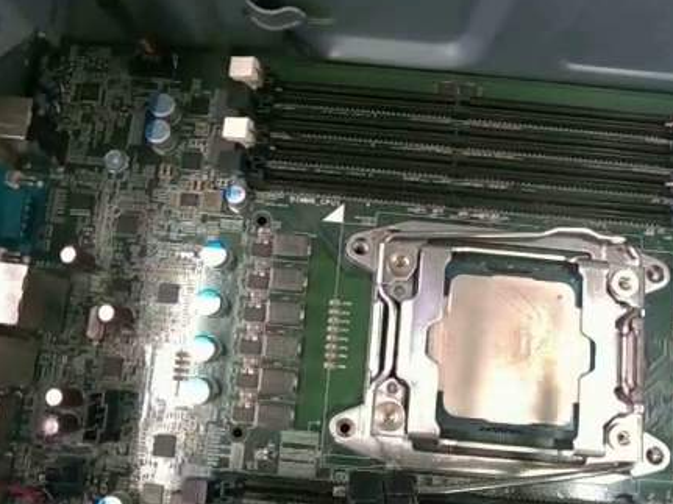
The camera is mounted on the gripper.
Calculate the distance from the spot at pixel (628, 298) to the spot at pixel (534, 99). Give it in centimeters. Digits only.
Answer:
7.2
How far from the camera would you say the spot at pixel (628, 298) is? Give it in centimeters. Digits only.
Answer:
18.8
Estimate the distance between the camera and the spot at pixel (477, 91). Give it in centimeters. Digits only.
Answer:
20.6
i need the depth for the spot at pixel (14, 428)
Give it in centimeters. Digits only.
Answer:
18.2
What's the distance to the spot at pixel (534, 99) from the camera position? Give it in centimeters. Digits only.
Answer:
20.6
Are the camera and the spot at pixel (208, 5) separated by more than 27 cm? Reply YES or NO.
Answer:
NO
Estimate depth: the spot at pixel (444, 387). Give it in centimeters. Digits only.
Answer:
18.2
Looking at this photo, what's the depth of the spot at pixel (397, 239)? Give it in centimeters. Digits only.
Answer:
19.6
